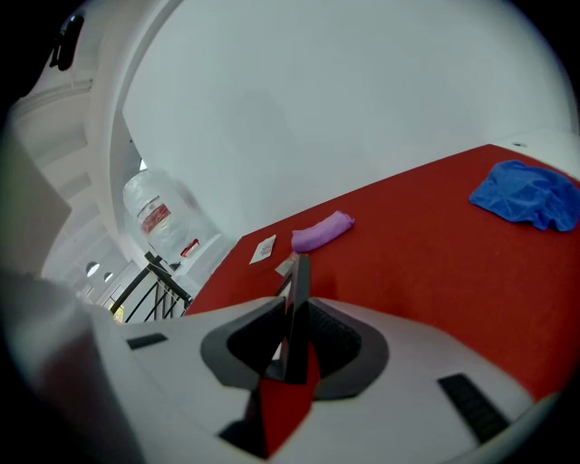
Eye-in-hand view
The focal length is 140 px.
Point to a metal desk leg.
Not in this picture
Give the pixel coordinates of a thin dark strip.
(298,280)
